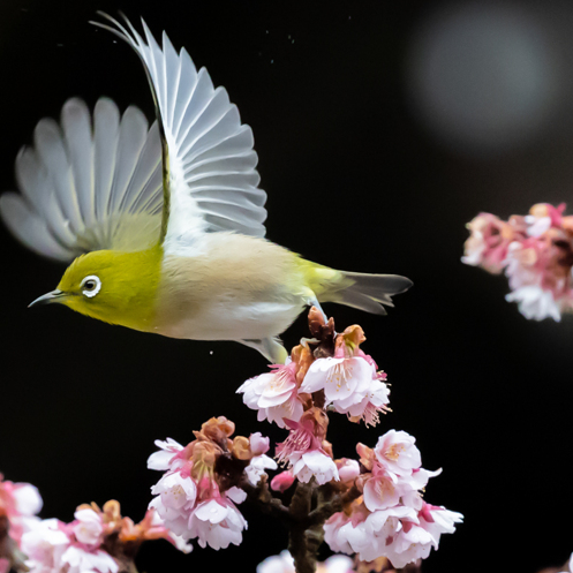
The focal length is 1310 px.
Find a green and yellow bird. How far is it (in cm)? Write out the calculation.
Position in the image: (170, 217)
Opposite edges: (42, 121), (382, 313)
Span in the image = √((382 − 42)² + (313 − 121)²) = 390 px
Actual span ≈ 9.7 cm
Depth = focal length × actual span / span in the image = 1310 × 9.7 / 390 = 32.6 cm
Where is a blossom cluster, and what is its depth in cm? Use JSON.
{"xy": [544, 253], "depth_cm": 38.7}
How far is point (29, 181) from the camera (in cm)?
35.9
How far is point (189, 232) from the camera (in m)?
0.323
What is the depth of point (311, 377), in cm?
26.3
